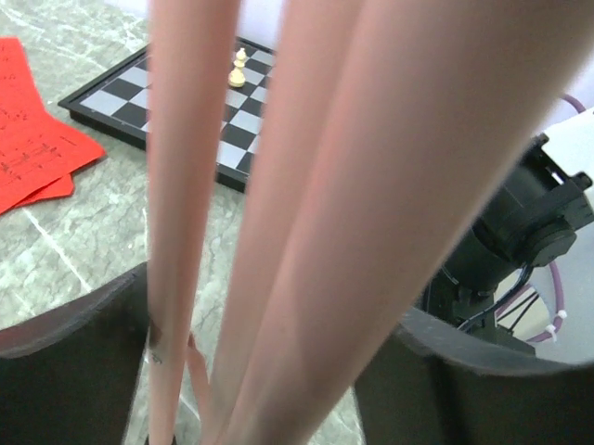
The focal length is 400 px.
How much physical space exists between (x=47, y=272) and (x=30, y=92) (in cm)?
24.4

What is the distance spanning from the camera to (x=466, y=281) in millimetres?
400

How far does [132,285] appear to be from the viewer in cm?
11.9

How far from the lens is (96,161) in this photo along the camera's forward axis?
38.4cm

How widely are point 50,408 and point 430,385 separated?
7.2 cm

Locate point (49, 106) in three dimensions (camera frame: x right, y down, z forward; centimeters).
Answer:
(-27.0, -12.8, 41.5)

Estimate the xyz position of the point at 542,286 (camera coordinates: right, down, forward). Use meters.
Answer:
(0.277, 0.072, 0.475)

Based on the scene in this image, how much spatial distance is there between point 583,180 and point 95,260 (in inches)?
14.97

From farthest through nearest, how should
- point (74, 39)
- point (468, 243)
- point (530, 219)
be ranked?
point (74, 39)
point (468, 243)
point (530, 219)

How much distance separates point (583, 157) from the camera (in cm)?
31.5

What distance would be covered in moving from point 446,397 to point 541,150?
1.077 ft

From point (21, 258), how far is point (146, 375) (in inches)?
5.40

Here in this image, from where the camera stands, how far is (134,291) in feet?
0.398

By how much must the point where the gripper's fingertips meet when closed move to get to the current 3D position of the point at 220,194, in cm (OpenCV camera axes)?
(-6.1, -4.8, 26.1)

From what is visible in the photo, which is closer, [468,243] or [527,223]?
[527,223]

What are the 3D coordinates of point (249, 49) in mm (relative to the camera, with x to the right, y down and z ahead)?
(-73, -261, 600)

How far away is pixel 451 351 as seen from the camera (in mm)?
75

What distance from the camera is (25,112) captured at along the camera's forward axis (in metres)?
0.394

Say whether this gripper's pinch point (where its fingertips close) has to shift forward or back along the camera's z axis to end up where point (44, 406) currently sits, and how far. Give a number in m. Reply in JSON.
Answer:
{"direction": "back", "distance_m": 0.077}

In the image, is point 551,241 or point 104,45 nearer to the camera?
point 551,241

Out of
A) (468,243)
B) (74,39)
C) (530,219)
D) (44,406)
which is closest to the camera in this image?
(44,406)

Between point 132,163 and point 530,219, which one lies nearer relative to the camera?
point 530,219

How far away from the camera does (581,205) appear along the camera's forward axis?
12.43 inches

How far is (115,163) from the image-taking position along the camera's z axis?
0.390m

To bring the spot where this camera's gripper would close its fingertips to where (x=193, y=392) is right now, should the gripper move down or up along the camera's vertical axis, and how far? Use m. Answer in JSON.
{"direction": "down", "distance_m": 0.100}

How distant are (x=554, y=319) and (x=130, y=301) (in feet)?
1.478

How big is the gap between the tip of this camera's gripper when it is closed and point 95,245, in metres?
0.231
